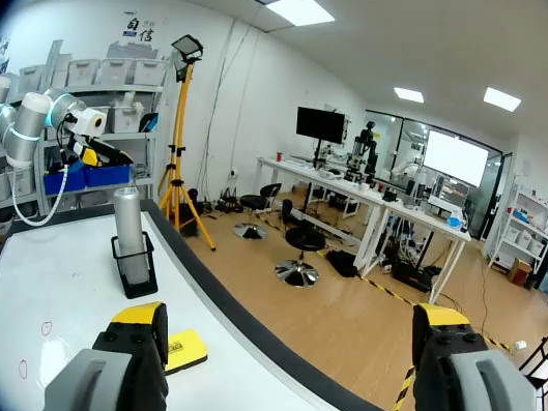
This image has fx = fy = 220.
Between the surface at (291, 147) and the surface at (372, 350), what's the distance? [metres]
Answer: 3.35 metres
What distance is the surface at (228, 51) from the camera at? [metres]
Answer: 2.31 metres
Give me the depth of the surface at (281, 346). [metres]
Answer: 0.31 metres
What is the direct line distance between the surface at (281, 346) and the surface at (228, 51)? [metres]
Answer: 3.09 metres
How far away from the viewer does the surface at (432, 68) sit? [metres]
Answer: 2.15 metres
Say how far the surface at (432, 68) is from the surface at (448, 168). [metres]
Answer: 2.06 metres
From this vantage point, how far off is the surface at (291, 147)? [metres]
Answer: 3.77 metres
